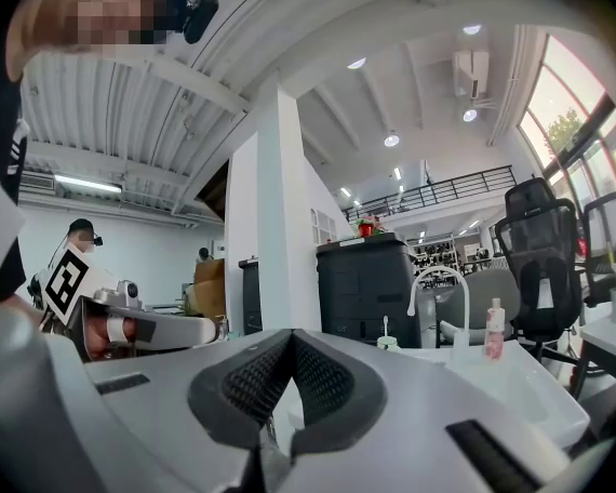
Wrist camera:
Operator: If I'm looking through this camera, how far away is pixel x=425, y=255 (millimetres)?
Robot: 4868 millimetres
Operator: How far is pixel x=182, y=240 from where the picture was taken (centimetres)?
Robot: 356.9 centimetres
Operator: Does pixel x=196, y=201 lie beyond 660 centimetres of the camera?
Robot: No
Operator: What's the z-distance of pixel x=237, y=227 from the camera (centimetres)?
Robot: 166.6 centimetres
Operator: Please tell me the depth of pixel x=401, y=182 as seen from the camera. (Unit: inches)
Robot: 218.9 inches
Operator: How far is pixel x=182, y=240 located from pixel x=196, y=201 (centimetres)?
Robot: 148.2 centimetres
